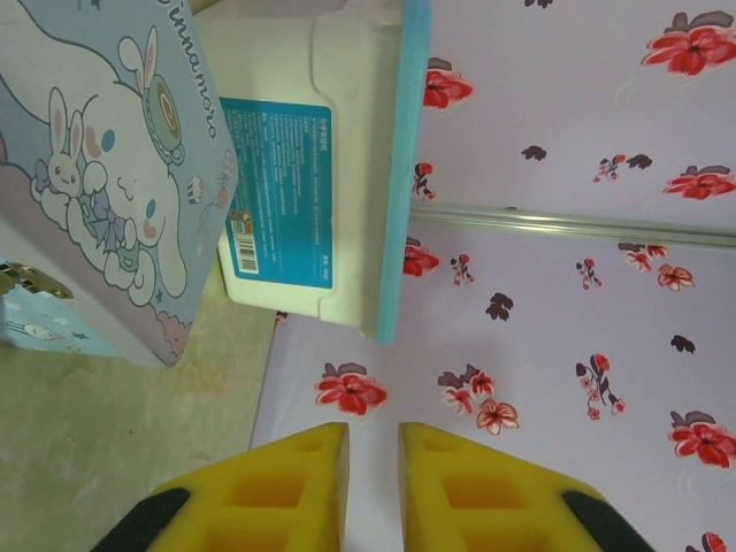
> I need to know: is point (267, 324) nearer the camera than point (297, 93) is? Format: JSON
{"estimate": false}
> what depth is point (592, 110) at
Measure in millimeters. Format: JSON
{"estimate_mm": 682}
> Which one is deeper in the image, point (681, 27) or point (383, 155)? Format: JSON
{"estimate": "point (681, 27)"}
